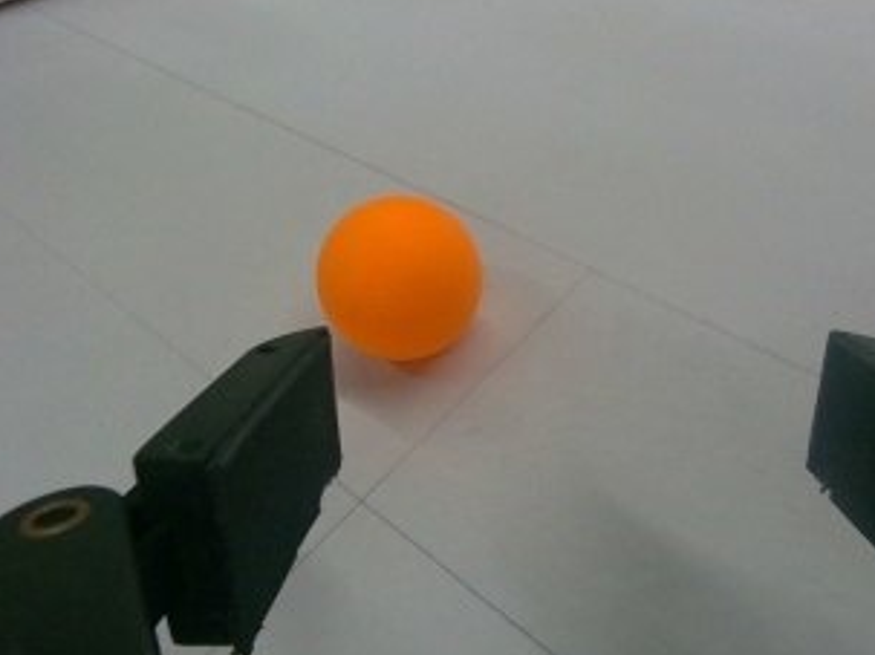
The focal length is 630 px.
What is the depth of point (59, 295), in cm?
18.7
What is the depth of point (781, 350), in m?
0.16
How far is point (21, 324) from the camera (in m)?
0.18
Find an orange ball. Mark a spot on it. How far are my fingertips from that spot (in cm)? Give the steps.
Where the fingertips would meet: pixel (564, 382), depth ≈ 11.2 cm
Orange ball: pixel (399, 266), depth ≈ 13.8 cm
Ahead = object depth − fingertip depth = 13.8 − 11.2 = 2.6 cm
Right of the fingertips ≈ -3.4 cm
Down from the fingertips ≈ -2.4 cm
Distance = √(ahead² + right² + down²) = √(2.6² + (-3.4)² + (-2.4)²) = 4.9 cm
